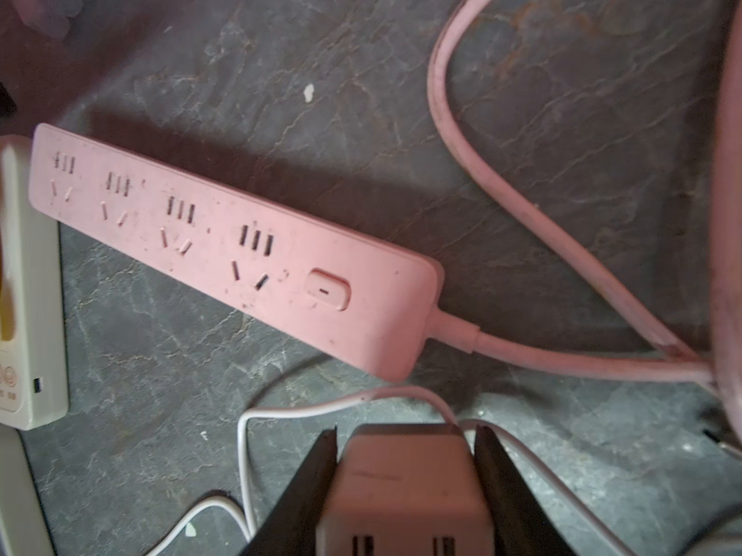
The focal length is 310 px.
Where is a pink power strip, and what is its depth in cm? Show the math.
Location: (349, 292)
Opposite edges: (209, 295), (245, 193)
Apparent size = √((245 - 209)² + (295 - 193)²) = 108 px
Actual size ≈ 4.4 cm
Depth = focal length · actual size / apparent size = 310 · 4.4 / 108 = 12.6 cm
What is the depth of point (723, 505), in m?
0.106
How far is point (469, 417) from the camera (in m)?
0.132
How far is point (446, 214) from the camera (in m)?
0.129
